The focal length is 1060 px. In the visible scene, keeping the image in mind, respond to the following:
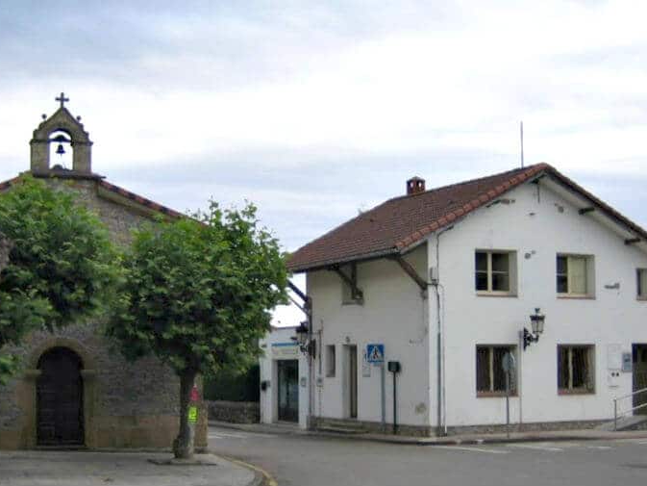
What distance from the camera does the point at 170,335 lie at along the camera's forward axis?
19.4 m

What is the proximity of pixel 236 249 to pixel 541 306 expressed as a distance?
1273 centimetres

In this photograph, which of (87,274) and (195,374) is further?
(195,374)

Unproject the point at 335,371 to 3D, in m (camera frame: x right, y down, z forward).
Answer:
(0.36, 4.04, 33.15)

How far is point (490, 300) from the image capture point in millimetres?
29888

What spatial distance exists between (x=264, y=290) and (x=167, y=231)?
7.34ft

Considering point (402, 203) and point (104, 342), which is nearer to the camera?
point (104, 342)

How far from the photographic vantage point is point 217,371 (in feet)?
66.3

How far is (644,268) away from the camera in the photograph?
33.3 metres

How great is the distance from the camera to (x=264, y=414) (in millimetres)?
38051

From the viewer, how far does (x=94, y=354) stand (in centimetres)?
2291

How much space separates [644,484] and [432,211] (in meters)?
15.4

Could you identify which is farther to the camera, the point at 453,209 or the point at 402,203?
the point at 402,203

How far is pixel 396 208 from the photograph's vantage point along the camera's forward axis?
35078 mm

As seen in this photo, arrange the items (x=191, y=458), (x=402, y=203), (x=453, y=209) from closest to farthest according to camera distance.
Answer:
(x=191, y=458) < (x=453, y=209) < (x=402, y=203)

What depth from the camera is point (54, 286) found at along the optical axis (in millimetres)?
16641

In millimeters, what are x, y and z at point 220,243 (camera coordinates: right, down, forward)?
(-2010, 19, 20578)

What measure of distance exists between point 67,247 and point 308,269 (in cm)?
1717

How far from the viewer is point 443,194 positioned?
33.3 metres

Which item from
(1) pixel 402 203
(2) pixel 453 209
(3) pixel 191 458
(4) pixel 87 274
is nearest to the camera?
(4) pixel 87 274

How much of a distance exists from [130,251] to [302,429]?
1446 cm

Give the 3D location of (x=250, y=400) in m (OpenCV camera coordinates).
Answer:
(-2.77, 5.98, 40.00)

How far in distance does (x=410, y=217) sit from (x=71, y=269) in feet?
55.2
